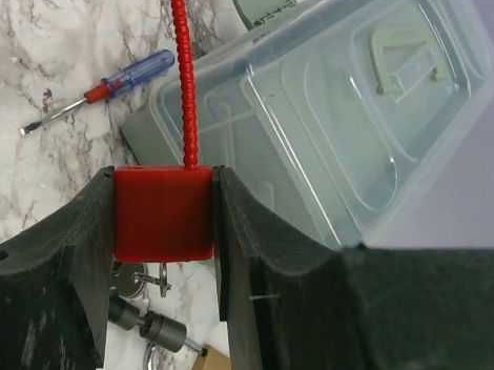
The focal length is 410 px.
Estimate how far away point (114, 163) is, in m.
0.44
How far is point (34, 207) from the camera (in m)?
0.39
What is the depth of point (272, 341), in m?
0.06
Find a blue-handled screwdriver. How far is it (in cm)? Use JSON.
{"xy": [141, 72], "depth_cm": 46.2}
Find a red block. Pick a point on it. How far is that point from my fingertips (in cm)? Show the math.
Where the fingertips would meet: at (172, 179), depth: about 14.9 cm
Red block: at (162, 203), depth: about 13.3 cm
Forward = object depth - fingertip depth = 13.3 - 14.9 = -1.6 cm
Right of the fingertips: about -0.3 cm
Down from the fingertips: about 0.6 cm
Total distance = sqrt(forward^2 + right^2 + down^2) = sqrt((-1.6)^2 + (-0.3)^2 + 0.6^2) = 1.7 cm
